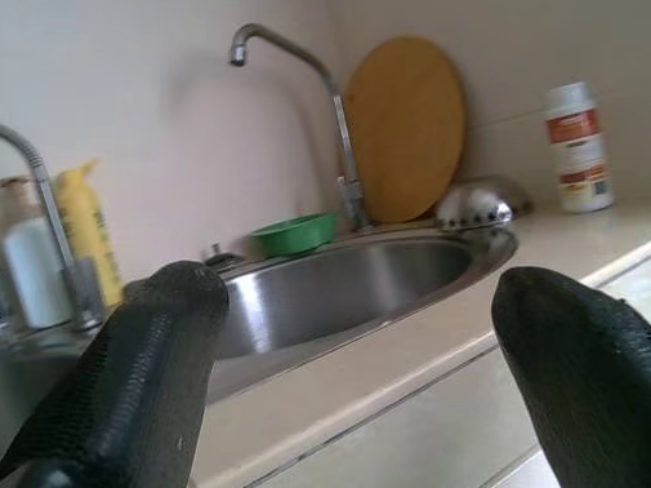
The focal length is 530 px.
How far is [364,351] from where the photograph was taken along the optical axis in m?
0.33

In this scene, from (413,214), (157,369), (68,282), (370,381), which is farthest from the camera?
(413,214)

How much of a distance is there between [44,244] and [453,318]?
52.5cm

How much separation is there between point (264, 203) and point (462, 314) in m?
0.56

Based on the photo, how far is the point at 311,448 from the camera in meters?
0.25

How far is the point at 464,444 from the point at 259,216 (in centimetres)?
61.6

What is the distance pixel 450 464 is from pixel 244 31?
1.966ft

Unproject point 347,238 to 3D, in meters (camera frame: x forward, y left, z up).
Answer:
(0.805, -0.033, 0.009)

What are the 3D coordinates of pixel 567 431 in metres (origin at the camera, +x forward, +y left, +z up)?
(0.078, -0.036, -0.028)

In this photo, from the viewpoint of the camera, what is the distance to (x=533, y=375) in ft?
0.29

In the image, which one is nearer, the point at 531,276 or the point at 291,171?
the point at 531,276

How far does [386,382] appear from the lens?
27.3 cm

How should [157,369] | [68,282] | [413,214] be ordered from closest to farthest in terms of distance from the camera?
1. [157,369]
2. [68,282]
3. [413,214]

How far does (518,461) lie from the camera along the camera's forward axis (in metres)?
0.32

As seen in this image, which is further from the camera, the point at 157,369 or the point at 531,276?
the point at 531,276

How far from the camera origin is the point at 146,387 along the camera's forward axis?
0.209 ft

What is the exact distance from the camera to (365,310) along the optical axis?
2.388 ft

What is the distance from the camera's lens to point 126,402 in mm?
61

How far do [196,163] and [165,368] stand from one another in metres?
0.78

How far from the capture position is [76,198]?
682 millimetres

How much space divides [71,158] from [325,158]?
0.40 m

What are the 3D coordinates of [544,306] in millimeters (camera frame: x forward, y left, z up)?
(84, -35, -10)

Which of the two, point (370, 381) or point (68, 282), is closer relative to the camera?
point (370, 381)
